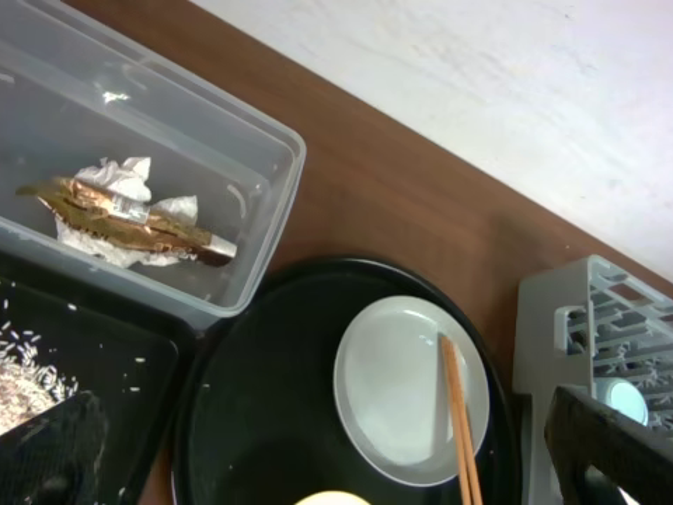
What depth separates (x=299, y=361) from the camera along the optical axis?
448 mm

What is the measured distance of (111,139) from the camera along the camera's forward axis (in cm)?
43.7

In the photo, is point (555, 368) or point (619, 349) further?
point (619, 349)

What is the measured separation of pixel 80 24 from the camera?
0.37 metres

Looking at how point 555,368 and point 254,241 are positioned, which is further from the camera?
point 555,368

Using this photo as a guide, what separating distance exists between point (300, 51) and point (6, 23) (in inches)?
12.36

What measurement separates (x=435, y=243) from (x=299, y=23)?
0.32 meters

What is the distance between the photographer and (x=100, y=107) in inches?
17.37

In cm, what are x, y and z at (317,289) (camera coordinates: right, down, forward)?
(-2.0, 3.9, 48.3)

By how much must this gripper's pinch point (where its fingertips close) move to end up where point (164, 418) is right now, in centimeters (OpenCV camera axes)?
(-14.0, 10.4, 27.8)

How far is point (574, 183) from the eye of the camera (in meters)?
0.66

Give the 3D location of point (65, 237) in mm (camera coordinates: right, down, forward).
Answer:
(-217, -12, 359)

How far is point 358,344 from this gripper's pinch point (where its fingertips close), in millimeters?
388

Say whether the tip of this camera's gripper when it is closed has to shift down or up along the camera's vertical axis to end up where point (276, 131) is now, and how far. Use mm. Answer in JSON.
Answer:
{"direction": "up", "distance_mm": 143}

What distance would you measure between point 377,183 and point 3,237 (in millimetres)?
398

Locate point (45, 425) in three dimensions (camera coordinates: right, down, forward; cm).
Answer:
(-4.9, 2.9, 7.6)

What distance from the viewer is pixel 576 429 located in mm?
85

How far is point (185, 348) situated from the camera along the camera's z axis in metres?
0.40

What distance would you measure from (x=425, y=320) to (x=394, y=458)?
15.1cm

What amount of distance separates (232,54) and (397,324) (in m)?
0.38

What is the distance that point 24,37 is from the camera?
15.83 inches

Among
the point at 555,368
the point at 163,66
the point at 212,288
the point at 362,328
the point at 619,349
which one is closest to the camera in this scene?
the point at 163,66

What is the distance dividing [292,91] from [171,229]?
0.28 m

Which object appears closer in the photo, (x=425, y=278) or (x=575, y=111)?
(x=425, y=278)

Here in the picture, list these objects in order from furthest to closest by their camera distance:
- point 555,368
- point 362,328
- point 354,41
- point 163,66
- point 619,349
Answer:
1. point 619,349
2. point 354,41
3. point 555,368
4. point 362,328
5. point 163,66

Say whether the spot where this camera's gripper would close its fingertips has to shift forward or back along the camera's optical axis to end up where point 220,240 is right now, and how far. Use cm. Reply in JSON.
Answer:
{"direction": "forward", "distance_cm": 30.7}

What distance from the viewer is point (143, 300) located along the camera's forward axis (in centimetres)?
36.6
